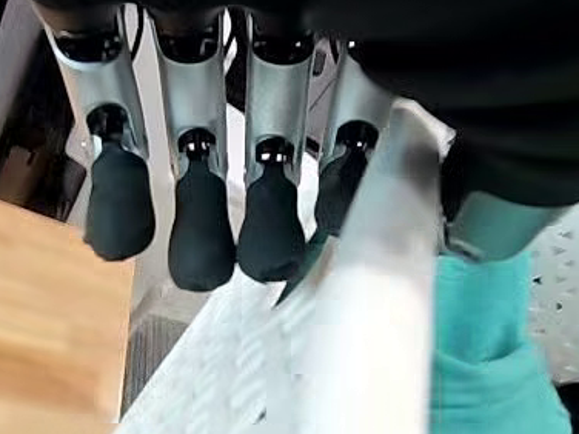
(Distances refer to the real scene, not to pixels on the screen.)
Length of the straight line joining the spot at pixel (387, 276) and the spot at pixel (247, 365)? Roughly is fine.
Around 0.04 meters
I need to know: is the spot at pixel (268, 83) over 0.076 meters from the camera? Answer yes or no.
Yes
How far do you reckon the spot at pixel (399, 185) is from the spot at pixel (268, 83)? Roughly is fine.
Around 0.05 meters
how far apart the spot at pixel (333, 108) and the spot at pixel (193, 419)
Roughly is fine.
Around 0.08 meters
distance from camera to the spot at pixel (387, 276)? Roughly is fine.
Around 0.08 meters
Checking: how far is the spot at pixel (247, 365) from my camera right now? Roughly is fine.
Around 0.10 meters
